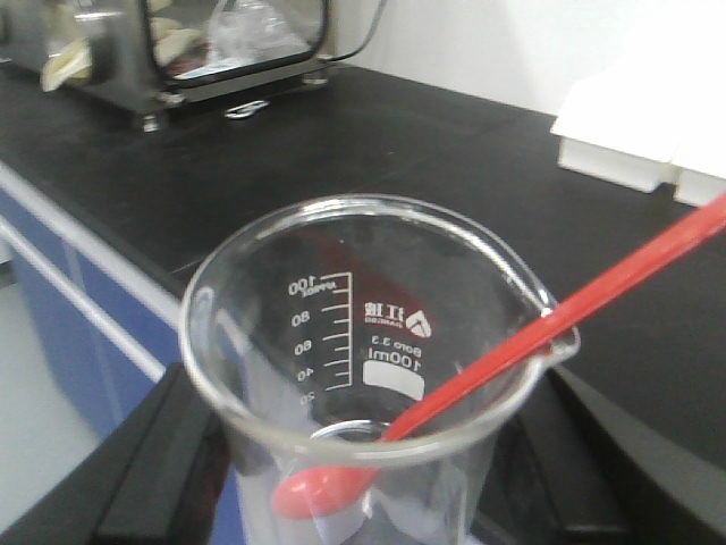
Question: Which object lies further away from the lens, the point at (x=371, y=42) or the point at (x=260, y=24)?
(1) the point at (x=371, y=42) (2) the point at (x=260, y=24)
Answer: (1)

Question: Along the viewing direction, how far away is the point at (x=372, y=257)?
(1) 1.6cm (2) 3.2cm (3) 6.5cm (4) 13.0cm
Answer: (4)

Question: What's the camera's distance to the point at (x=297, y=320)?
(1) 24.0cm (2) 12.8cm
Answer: (2)

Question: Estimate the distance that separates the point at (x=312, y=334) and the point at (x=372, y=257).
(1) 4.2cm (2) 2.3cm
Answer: (2)

